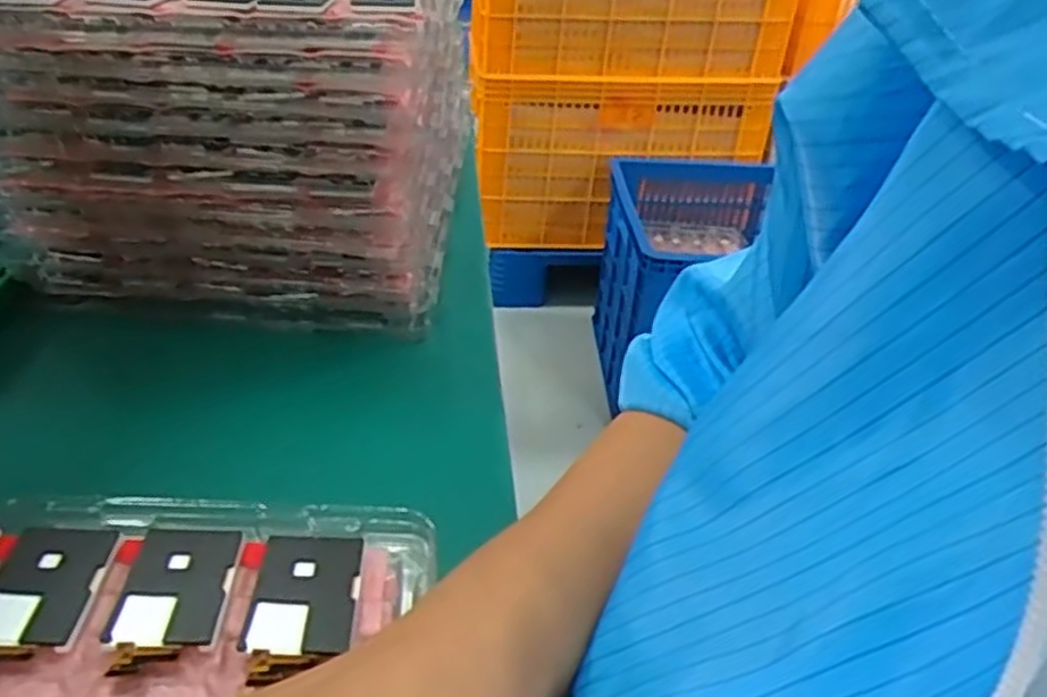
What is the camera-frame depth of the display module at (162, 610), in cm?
26.2
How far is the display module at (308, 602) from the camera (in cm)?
26.1
